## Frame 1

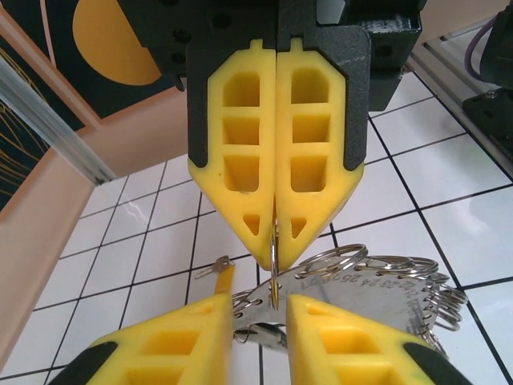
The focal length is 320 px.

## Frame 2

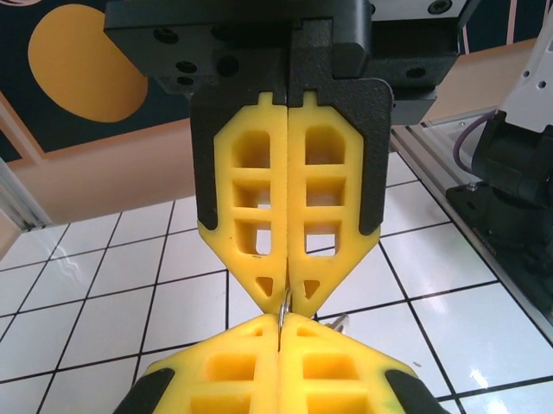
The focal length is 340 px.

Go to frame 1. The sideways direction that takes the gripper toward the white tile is right.
